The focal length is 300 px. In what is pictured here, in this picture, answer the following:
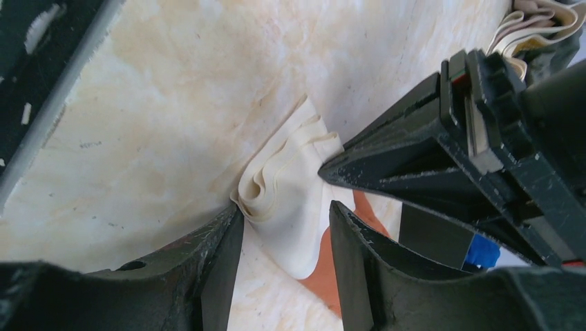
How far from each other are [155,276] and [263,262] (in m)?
0.131

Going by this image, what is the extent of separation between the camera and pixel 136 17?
0.089 m

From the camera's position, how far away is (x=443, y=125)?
11.4cm

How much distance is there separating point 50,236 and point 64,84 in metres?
0.049

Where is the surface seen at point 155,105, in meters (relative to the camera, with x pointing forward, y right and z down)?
(0.103, -0.048, -0.022)

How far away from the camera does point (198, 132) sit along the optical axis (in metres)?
0.119

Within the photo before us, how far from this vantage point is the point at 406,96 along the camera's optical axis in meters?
0.154

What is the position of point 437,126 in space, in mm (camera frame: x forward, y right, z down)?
(115, 56, -16)

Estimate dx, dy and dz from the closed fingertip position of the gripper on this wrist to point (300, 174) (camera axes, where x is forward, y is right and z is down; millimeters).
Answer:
(16, 8, -17)

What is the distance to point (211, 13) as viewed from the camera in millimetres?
105

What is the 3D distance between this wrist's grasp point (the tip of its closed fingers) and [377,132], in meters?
0.061

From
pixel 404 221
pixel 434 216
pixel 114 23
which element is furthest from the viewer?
pixel 404 221

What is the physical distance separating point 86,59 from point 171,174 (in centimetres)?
4.8

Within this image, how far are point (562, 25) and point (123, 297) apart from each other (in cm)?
47.3

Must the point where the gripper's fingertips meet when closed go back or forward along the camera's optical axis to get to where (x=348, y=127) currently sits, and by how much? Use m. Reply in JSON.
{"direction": "forward", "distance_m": 0.048}

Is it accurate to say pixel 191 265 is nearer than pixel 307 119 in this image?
Yes

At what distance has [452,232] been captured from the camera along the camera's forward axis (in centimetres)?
30.6

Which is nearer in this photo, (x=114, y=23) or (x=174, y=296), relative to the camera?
(x=174, y=296)

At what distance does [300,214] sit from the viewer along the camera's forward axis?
0.562 feet

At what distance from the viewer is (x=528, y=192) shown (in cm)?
10.5

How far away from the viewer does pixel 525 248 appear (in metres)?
0.141

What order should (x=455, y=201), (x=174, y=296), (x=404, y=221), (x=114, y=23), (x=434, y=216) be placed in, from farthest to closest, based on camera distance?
(x=404, y=221)
(x=434, y=216)
(x=455, y=201)
(x=114, y=23)
(x=174, y=296)

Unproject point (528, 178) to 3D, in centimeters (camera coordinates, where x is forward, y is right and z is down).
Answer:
(10.1, 8.0, 0.4)

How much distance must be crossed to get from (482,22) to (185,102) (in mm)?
327

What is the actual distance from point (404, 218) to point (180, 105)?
308 millimetres

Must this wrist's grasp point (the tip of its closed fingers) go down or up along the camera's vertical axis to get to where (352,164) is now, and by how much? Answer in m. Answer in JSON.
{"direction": "up", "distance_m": 0.022}

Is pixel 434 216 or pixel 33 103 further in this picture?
pixel 434 216
